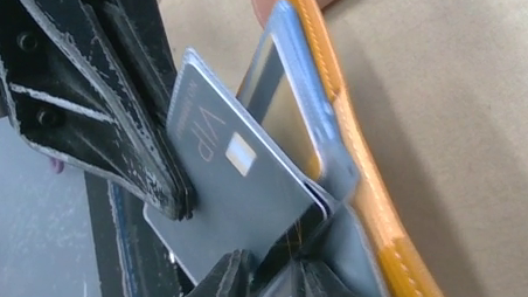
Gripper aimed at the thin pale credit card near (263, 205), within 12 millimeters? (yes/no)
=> no
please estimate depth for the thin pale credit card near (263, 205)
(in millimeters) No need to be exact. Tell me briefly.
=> Close to 134 millimeters.
